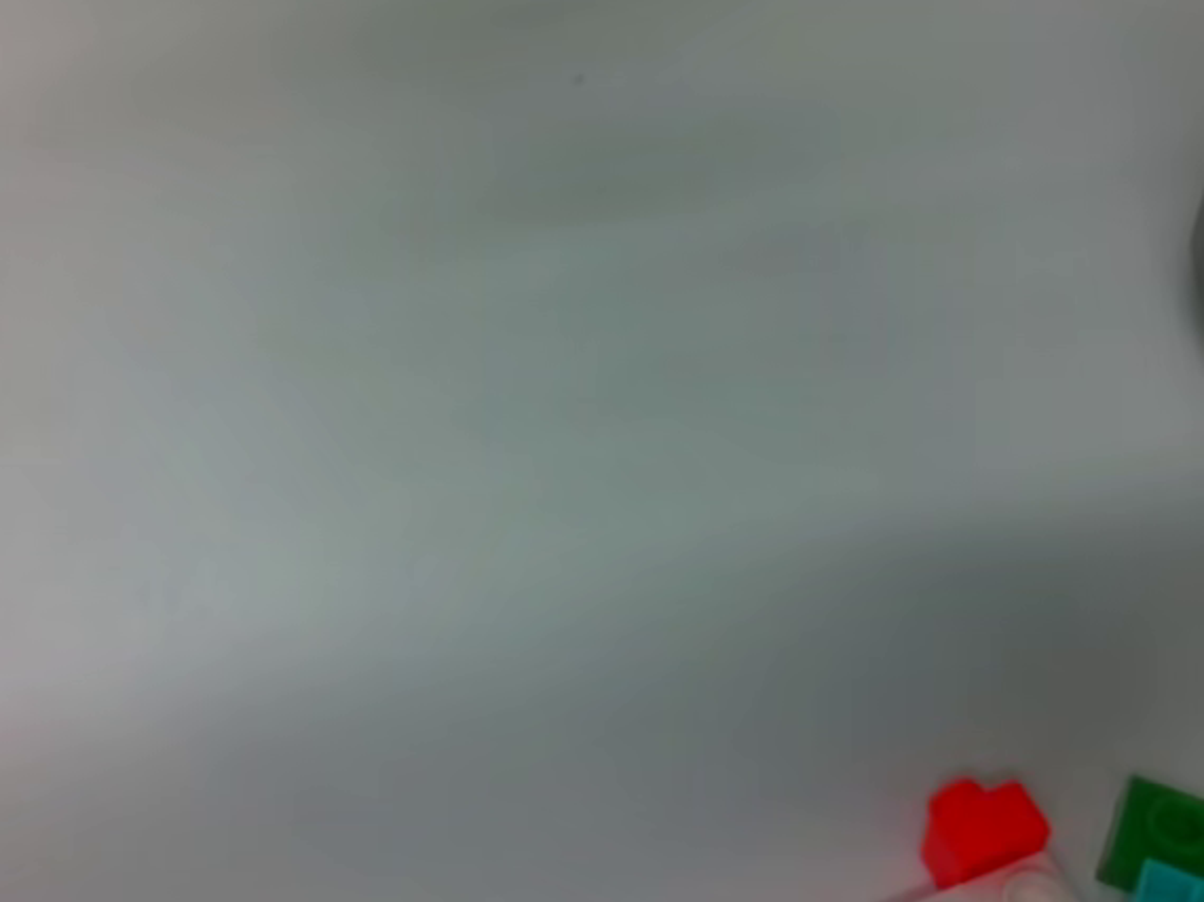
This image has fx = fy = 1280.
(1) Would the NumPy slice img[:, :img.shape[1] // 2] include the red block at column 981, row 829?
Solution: no
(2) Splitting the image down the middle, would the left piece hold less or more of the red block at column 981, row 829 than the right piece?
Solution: less
